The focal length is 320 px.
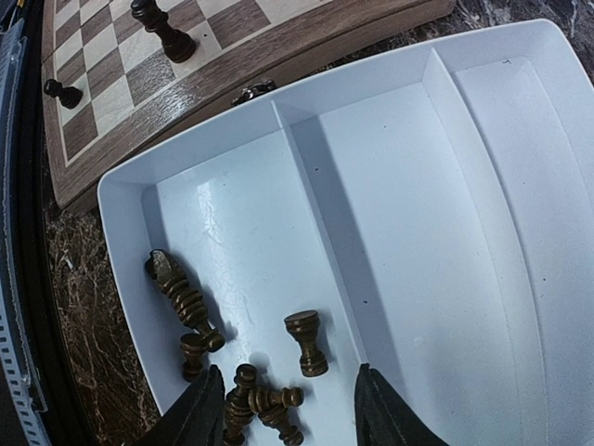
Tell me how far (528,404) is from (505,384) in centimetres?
2.5

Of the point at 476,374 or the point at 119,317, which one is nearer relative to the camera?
the point at 476,374

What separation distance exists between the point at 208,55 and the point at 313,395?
0.19 metres

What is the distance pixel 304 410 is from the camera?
15.1 cm

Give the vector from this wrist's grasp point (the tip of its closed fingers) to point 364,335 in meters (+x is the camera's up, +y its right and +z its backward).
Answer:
(-0.004, 0.037, -0.056)

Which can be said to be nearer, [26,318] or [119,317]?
[119,317]

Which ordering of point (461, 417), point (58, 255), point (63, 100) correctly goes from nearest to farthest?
point (461, 417)
point (63, 100)
point (58, 255)

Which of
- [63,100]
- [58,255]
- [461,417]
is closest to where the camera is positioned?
[461,417]

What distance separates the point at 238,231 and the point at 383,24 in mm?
141

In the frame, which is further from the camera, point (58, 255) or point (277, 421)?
point (58, 255)

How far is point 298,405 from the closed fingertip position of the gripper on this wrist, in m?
0.07

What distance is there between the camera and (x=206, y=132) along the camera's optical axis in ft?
0.47

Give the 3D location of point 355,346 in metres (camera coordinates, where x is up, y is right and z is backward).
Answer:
(-0.060, 0.033, -0.147)

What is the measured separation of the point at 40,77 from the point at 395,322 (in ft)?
1.21

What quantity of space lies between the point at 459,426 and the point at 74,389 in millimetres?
268

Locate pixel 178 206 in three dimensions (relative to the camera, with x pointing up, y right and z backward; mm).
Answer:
(10, -63, -175)

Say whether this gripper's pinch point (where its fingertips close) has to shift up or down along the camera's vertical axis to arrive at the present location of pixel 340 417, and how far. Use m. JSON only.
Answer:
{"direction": "down", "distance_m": 0.052}

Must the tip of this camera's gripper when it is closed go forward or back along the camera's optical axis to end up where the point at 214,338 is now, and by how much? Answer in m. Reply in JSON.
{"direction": "forward", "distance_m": 0.060}

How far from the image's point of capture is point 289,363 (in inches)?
6.11

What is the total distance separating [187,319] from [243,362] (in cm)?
3.9

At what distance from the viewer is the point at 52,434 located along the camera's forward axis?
191 mm

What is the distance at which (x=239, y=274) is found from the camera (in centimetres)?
16.4

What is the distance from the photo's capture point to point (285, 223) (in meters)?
0.16

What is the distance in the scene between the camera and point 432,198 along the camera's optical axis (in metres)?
0.15

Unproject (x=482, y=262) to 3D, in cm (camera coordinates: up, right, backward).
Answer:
(-2.0, 9.8, -14.0)

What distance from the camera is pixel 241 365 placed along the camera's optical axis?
15.1 cm

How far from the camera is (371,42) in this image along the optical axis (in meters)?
0.16
